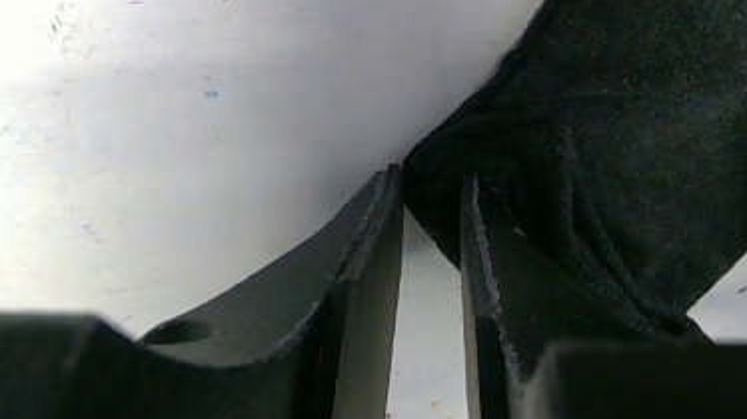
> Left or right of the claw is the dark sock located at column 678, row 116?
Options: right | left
right
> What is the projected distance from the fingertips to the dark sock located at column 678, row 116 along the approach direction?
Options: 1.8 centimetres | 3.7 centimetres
1.8 centimetres
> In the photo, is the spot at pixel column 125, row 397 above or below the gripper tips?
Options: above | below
below
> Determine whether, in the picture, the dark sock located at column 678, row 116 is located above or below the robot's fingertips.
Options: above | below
above
